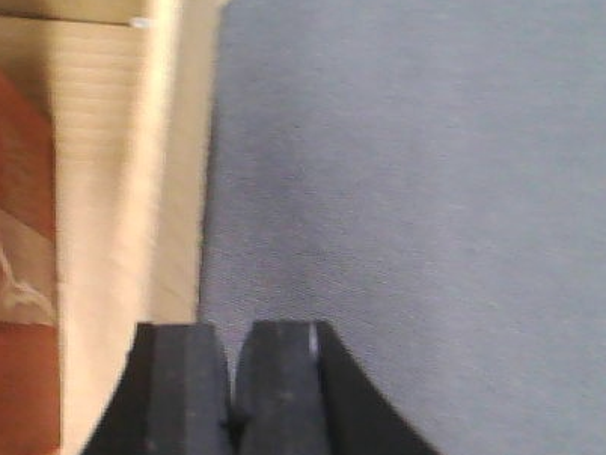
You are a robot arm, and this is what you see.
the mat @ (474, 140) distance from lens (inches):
15
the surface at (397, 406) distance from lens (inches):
14
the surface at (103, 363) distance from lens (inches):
13
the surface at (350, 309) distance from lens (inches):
14
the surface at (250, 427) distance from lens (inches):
4
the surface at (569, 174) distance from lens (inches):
15
